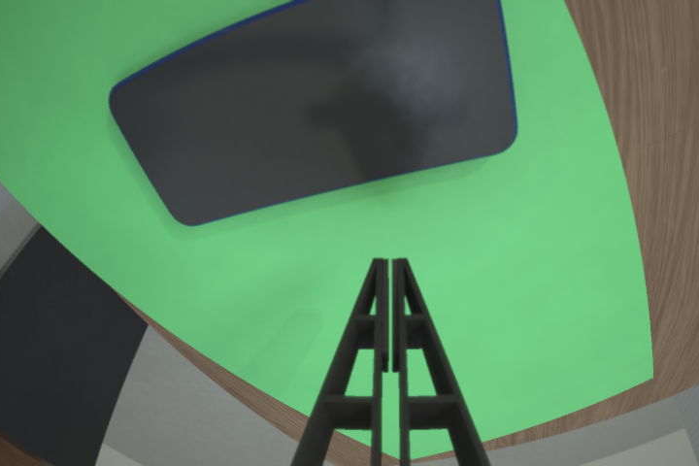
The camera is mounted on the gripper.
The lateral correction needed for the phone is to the left.
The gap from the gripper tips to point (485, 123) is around 64mm.
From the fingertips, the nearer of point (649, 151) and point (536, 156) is point (536, 156).
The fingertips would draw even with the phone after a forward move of 26mm.
